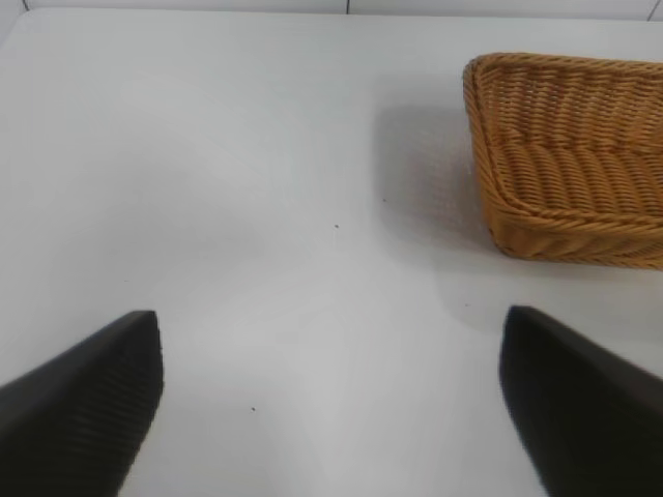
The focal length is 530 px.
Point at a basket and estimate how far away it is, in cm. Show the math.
Pixel: (567, 128)
Edges: (563, 57), (563, 261)
Size in the image = 261 - 57 = 204 px
Actual size: about 17.9 cm
Distance = focal length * actual size / size in the image = 530 * 17.9 / 204 = 46.5 cm
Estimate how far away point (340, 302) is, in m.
0.413
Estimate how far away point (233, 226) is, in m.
0.452
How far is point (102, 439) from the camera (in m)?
0.096
